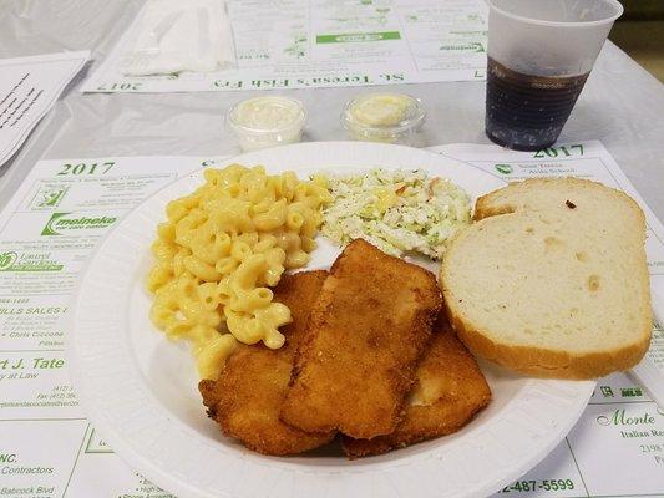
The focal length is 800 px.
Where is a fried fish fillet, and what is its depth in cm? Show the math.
Pixel: (361, 344)
Endpoints: (327, 431), (396, 259)
Size in pixels = √((396 − 327)² + (431 − 259)²) = 185 px
Physical size ≈ 8.5 cm
Depth = focal length × physical size / size in pixels = 800 × 8.5 / 185 = 36.8 cm
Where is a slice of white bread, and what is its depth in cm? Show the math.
Pixel: (551, 280)
Endpoints: (449, 245), (650, 315)
Size in pixels = √((650 − 449)² + (315 − 245)²) = 213 px
Physical size ≈ 10.7 cm
Depth = focal length × physical size / size in pixels = 800 × 10.7 / 213 = 40.2 cm
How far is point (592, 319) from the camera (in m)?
0.380
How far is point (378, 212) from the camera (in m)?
0.466
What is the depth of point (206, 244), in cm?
42.2
